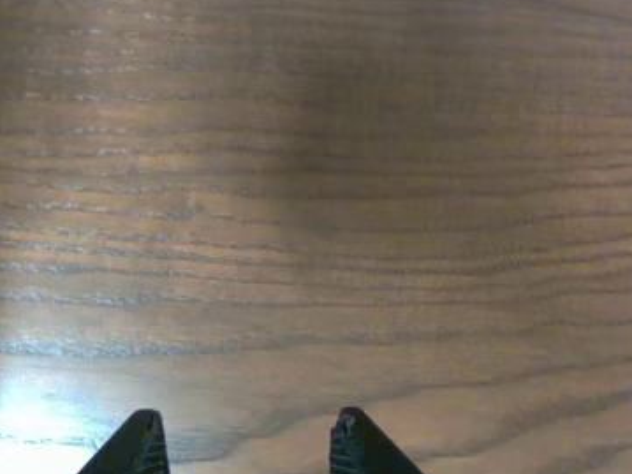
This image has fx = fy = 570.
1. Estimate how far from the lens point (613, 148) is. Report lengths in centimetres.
22.9 cm
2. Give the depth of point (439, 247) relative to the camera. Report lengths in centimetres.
21.4 cm
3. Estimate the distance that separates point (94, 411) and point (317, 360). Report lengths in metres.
0.079 m
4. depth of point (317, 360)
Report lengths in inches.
8.0 in
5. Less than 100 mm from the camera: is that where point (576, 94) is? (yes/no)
No
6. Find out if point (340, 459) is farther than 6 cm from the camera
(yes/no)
Yes
